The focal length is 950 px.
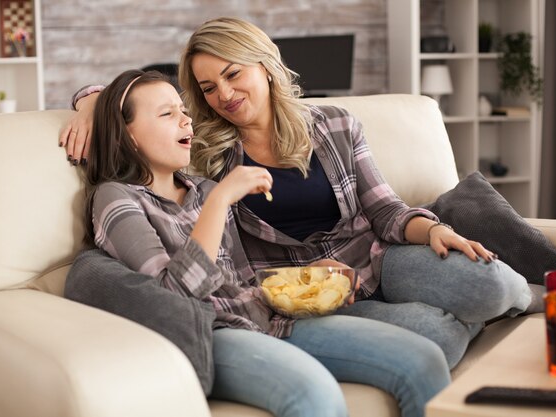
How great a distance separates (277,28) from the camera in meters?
5.37

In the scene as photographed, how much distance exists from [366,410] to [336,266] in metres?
0.37

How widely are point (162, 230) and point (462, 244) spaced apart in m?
0.64

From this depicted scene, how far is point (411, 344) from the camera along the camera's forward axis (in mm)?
1747

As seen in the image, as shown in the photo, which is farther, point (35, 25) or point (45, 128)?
point (35, 25)

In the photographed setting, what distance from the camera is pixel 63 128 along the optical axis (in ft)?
6.74

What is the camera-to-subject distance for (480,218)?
2.30 m

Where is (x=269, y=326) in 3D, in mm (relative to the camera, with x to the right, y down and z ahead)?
(-17, 238, 1915)

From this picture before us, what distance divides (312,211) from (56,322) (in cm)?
83

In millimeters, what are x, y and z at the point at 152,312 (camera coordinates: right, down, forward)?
(-220, 182, 1667)

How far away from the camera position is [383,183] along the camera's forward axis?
2.32 metres

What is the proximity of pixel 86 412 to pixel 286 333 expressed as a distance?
591 millimetres

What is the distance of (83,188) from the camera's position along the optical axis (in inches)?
79.2

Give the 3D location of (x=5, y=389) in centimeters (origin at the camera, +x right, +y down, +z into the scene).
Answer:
(-45, 30, 158)

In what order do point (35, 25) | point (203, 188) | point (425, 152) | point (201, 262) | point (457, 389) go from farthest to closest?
point (35, 25), point (425, 152), point (203, 188), point (201, 262), point (457, 389)

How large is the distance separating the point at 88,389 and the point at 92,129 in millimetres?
797

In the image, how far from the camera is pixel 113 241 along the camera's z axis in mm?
1835

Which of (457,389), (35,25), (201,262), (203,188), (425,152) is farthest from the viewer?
(35,25)

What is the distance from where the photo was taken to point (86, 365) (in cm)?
138

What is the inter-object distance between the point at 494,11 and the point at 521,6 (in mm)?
237

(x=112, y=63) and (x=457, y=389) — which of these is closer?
(x=457, y=389)

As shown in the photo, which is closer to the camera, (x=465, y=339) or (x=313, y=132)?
(x=465, y=339)

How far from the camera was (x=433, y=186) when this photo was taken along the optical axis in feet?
8.50
